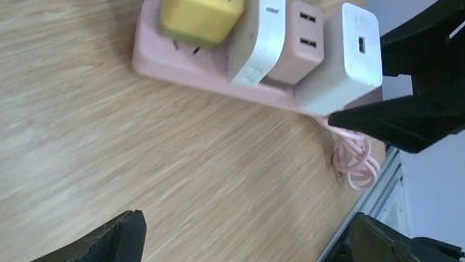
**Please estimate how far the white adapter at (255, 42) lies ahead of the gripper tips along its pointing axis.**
About 11.0 centimeters

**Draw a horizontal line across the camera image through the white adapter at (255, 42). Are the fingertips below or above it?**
Below

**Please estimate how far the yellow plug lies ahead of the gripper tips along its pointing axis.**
About 12.6 centimeters

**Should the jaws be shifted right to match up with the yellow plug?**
Nope

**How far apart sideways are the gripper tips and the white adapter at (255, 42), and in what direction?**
Right 0.5 centimeters

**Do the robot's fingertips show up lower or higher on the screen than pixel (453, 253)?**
Higher

